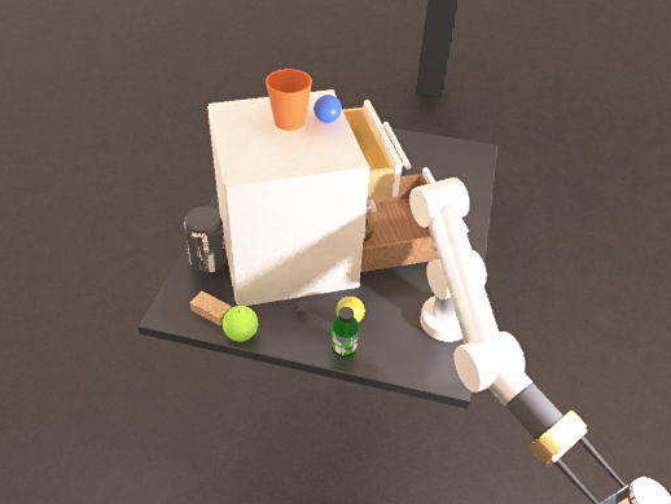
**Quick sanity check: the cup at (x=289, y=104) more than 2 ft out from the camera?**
yes

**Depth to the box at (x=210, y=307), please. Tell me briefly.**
About 4.6 ft from the camera.

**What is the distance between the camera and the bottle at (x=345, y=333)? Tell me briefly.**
Looks like 4.3 ft.

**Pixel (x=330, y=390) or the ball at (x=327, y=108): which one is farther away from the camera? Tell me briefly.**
Farther: pixel (x=330, y=390)

